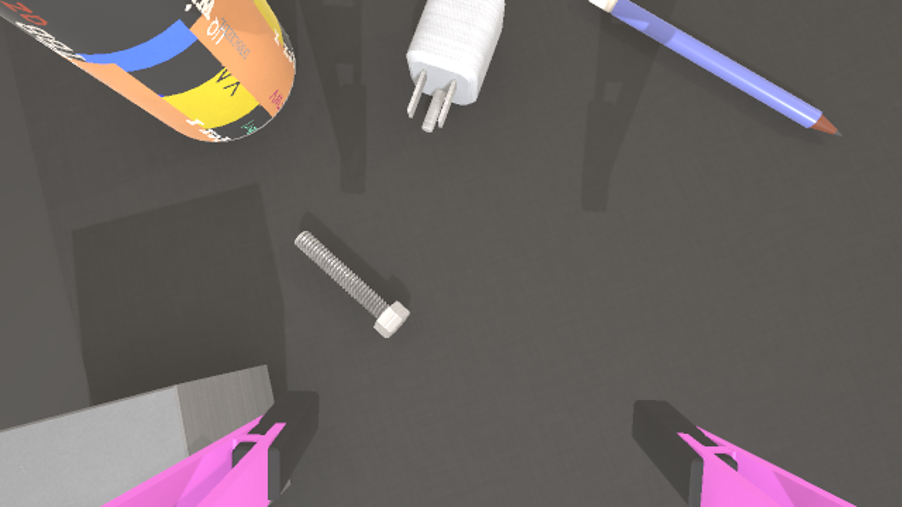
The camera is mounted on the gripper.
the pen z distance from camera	211 mm.
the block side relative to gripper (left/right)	Left.
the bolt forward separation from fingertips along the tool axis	69 mm.
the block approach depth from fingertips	6 mm.
